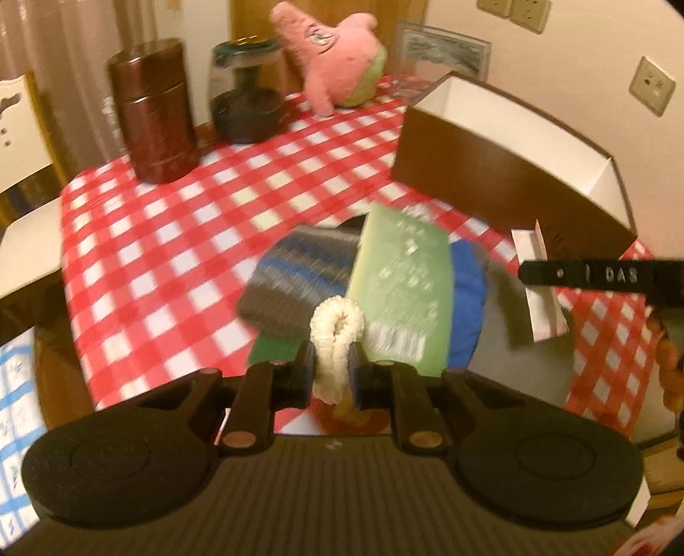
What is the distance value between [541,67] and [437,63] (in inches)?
9.19

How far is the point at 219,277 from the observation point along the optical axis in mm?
321

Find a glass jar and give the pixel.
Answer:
(246,94)

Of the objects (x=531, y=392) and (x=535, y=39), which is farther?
(x=535, y=39)

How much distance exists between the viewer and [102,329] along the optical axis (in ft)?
0.869

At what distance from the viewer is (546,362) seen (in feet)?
0.880

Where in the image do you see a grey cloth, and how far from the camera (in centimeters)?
(505,308), 28.9 centimeters

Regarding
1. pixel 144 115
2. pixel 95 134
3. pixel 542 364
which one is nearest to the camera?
pixel 542 364

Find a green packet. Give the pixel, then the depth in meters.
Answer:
[406, 295], 0.268 meters

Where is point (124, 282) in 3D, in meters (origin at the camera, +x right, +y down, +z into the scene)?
(-0.233, 0.012, 0.301)

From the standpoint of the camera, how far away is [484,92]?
45.9 cm

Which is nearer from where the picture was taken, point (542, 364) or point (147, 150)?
point (542, 364)

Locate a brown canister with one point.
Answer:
[154,111]

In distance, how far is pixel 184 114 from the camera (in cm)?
36.1

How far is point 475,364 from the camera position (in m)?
0.262

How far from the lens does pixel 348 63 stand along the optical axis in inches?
17.96

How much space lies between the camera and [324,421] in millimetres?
246

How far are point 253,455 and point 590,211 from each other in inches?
16.02

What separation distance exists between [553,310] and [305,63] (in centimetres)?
52.3

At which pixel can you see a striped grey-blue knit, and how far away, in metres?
(295, 274), 0.266 metres

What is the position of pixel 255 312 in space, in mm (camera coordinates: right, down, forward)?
(-61, 31, 245)

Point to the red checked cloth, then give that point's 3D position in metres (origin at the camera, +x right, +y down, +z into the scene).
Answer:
(171, 240), at (-0.192, -0.038, 0.343)

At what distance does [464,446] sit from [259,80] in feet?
1.576
